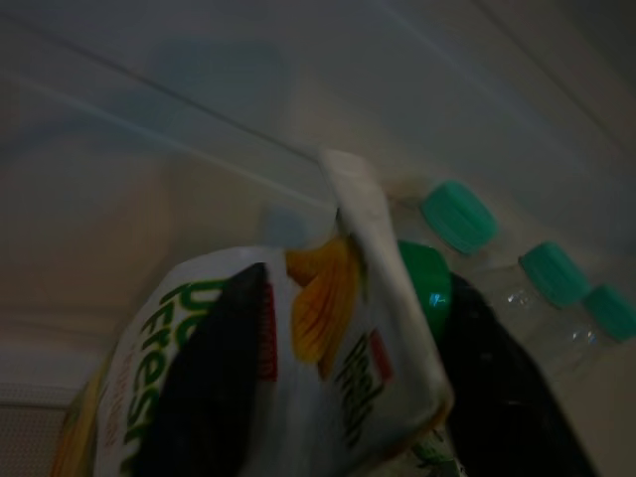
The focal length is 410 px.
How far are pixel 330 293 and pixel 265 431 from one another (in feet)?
0.12

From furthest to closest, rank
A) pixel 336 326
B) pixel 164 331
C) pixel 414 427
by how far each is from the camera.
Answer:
pixel 164 331 > pixel 336 326 > pixel 414 427

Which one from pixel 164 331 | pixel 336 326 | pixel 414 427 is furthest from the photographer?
pixel 164 331

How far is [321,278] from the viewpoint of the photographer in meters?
0.10

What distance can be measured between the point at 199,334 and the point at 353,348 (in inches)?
1.24

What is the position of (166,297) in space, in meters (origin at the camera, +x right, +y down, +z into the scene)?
(-0.048, 0.018, 0.124)

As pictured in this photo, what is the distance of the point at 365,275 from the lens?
0.08 metres

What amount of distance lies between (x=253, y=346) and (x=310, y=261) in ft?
0.10

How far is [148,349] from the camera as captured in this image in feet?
0.39

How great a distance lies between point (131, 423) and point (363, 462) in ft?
0.23

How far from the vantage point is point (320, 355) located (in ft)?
0.29

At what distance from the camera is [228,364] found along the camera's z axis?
0.07 metres

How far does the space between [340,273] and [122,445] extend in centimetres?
7.5

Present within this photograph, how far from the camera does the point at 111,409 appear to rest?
0.12m

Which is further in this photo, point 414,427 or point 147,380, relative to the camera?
point 147,380

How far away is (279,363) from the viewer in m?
0.10

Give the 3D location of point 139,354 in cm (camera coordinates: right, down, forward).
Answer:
(-5.6, 3.6, 12.3)

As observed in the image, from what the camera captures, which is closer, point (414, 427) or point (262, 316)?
point (414, 427)

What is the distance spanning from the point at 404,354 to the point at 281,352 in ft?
0.13

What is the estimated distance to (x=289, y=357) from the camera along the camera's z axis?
0.10 metres

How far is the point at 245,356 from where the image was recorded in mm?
79

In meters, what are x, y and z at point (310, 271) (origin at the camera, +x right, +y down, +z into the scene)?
(-0.003, 0.009, 0.106)
